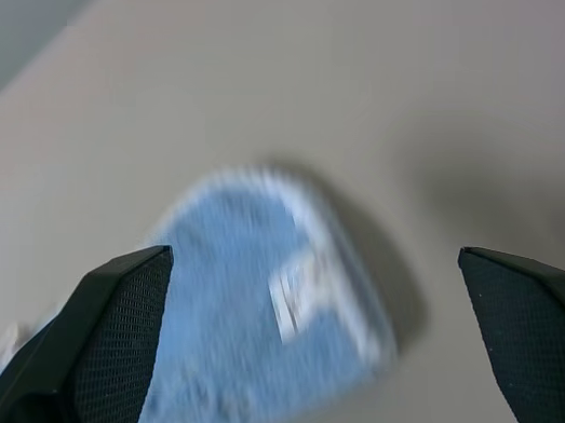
Which of the point at (140,237) and the point at (205,237) is at the front, depth-wise? Answer: That's the point at (205,237).
Work out how far the point at (413,356) is from the camera's viewpoint. Answer: Its depth is about 139 millimetres.
At what distance from the camera does the point at (253,346) appear? Answer: Roughly 169 millimetres from the viewpoint.
How far off is the point at (366,336) from whoever took this picture? Answer: Its depth is about 144 millimetres.
